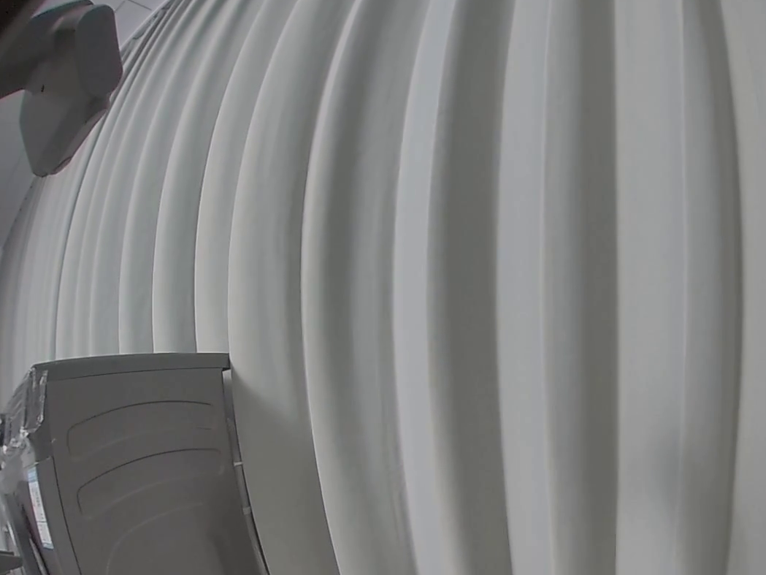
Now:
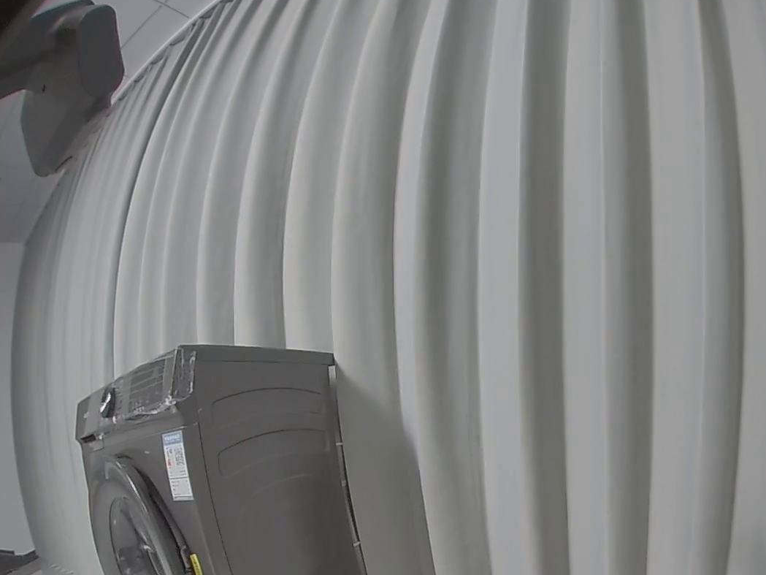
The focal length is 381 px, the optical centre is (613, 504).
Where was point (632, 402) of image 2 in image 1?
[584, 402]
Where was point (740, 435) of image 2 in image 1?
[736, 446]
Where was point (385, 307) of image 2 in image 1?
[289, 295]
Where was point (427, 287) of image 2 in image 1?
[326, 264]
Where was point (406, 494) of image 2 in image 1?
[321, 523]
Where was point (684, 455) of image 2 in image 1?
[659, 474]
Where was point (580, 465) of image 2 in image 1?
[519, 488]
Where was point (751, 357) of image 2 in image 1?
[751, 339]
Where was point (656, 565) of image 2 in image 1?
out of view
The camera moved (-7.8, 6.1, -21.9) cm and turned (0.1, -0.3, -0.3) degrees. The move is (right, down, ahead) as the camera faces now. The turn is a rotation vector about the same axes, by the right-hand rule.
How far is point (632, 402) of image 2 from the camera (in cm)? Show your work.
Match in image 1: (584, 402)
Lens distortion: small
Without the rotation = (584, 402) rotated by (-0.1, 0.3, 0.3) degrees = (587, 403)
Disparity in x = 587 - 632 = -45 px
Pixels from centre = 587 - 613 = -26 px
Depth = (focal length · move right - pixels from centre · move ahead) / disparity = (381 · (-7.8) - (-26) · (-21.9)) / (-45) = (-2971.8 - 569.4) / (-45) = -3541.2 / (-45) = 78.7 cm
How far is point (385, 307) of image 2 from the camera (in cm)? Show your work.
Match in image 1: (289, 295)
Lens distortion: too large to triangulate
Depth by eye ≈ 75.7 cm
